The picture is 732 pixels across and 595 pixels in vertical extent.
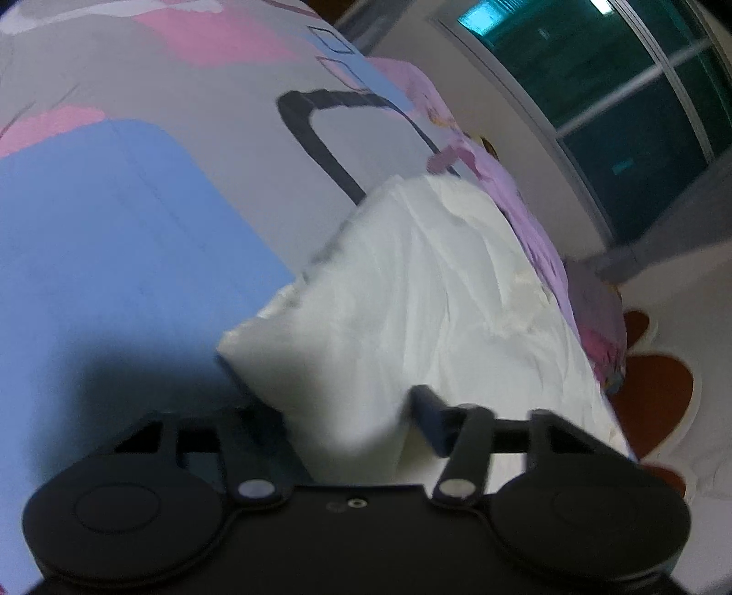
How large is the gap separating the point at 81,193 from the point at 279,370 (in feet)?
0.410

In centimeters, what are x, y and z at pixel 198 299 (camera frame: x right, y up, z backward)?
(-7.0, 0.5, -13.8)

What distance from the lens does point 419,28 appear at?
4.172ft

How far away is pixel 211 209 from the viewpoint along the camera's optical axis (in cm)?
16.0

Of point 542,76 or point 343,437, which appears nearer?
point 343,437

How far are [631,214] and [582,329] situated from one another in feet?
2.957

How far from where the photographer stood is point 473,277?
0.214m

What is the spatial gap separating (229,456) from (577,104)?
2000 millimetres

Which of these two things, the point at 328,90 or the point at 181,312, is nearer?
the point at 181,312

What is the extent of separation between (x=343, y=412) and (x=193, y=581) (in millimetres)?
97

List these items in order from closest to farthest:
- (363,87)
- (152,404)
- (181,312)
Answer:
(152,404) → (181,312) → (363,87)

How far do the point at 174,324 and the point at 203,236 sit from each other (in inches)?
1.91

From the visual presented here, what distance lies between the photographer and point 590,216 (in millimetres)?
1552

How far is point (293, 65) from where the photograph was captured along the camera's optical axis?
278 millimetres

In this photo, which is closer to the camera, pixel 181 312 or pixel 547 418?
pixel 547 418

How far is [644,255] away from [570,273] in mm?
580

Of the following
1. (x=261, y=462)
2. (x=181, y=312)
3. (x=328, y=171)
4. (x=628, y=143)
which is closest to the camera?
(x=261, y=462)

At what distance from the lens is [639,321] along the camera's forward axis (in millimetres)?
1515

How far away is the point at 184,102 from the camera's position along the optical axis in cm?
17.0

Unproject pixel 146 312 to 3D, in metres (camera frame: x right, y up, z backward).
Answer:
(-0.086, 0.000, -0.120)

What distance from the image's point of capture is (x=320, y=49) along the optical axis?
0.340 metres

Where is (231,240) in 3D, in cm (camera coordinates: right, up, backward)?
(-6.5, 3.6, -16.2)

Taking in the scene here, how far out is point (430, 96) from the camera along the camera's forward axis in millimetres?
876
